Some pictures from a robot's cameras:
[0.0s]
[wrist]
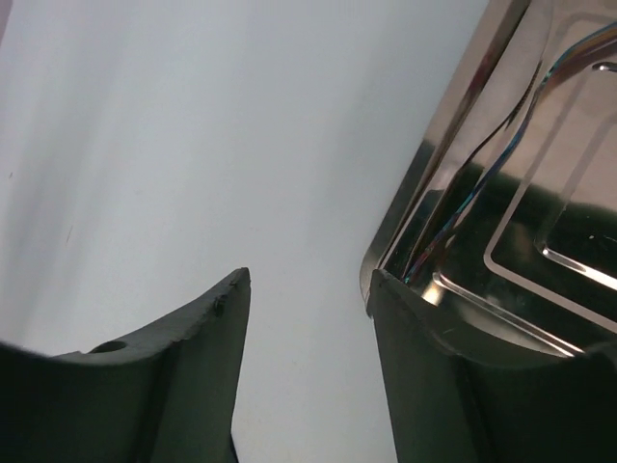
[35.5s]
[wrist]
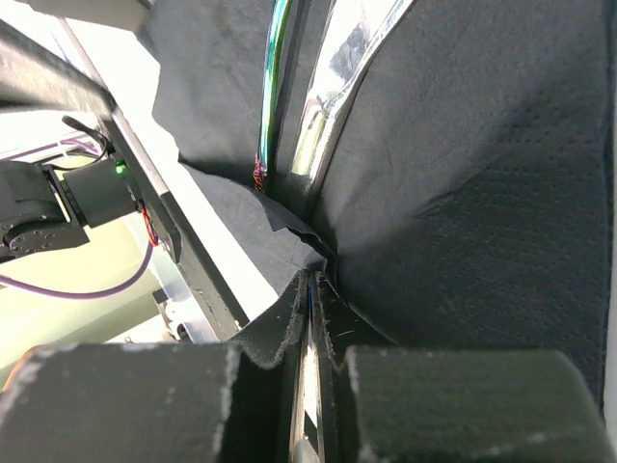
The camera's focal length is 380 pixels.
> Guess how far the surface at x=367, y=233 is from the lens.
Roughly 11.0 cm.
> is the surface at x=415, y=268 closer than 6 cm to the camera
No.
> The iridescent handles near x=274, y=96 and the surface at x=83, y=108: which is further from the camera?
The surface at x=83, y=108.
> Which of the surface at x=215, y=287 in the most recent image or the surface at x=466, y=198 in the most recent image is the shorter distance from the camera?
The surface at x=466, y=198 in the most recent image.
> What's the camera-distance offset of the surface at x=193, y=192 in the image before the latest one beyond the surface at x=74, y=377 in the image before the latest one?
Roughly 29.3 cm.
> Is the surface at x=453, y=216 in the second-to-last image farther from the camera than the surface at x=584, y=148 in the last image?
Yes.
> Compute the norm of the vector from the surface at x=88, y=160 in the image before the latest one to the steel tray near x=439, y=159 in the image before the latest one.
Roughly 35.9 cm.
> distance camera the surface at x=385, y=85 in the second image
Roughly 8.2 cm.
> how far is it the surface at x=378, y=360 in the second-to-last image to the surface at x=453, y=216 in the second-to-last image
Roughly 11.1 cm.
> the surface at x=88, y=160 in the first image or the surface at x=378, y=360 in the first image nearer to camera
The surface at x=378, y=360 in the first image.
